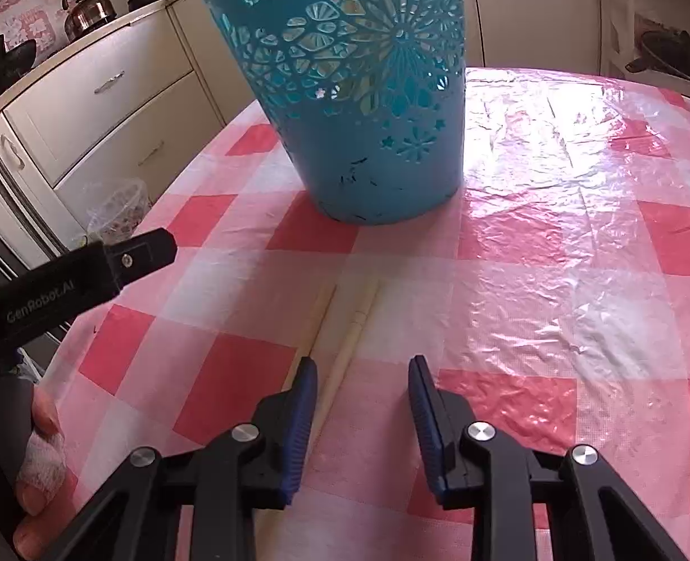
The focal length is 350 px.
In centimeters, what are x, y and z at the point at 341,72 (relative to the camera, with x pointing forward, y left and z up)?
(11.7, 0.2, 8.0)

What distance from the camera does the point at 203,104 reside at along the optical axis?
4.079 ft

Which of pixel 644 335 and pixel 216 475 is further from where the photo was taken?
pixel 644 335

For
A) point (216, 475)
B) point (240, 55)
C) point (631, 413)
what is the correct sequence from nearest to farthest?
point (216, 475), point (631, 413), point (240, 55)

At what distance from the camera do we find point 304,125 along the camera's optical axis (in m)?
0.143

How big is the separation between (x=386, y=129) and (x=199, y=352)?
0.455ft

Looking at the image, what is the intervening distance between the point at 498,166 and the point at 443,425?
0.568ft

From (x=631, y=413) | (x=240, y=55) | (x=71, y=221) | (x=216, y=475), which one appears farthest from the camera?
(x=71, y=221)

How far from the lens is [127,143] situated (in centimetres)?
97.3

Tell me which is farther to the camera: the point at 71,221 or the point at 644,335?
the point at 71,221

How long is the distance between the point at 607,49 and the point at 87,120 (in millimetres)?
1579

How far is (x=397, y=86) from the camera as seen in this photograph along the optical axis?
0.408 feet

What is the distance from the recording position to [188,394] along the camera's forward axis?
0.147 meters

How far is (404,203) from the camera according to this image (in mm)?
174

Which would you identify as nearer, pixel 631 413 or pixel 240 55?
pixel 631 413

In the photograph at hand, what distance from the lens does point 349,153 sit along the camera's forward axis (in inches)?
5.92

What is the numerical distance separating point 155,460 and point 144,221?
0.826ft

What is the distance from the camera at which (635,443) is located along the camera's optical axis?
3.11 inches

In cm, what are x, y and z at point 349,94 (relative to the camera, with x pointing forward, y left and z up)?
(12.5, -0.1, 7.5)

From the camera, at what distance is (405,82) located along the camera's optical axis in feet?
0.407

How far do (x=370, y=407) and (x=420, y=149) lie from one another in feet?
0.381

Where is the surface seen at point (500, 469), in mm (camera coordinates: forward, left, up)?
(61, -33, -41)

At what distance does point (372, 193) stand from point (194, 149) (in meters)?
1.366
